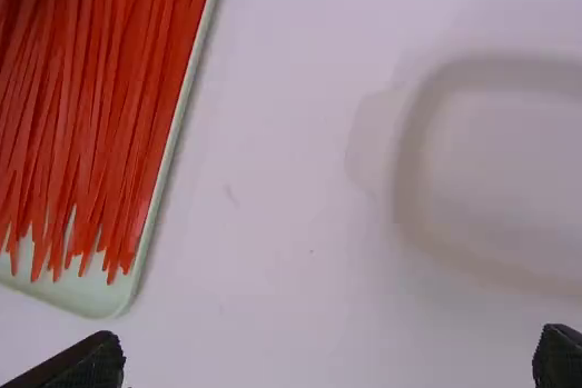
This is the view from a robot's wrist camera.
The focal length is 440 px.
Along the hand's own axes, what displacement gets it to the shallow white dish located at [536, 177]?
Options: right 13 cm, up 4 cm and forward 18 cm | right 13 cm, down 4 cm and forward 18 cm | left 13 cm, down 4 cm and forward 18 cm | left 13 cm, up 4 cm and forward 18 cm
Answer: right 13 cm, down 4 cm and forward 18 cm
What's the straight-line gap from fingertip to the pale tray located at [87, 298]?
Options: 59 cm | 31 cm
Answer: 31 cm
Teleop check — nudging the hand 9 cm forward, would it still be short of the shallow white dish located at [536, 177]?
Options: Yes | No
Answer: Yes
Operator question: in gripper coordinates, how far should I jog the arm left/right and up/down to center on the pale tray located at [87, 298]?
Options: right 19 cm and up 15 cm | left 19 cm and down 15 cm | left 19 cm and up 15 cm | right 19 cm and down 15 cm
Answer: left 19 cm and down 15 cm
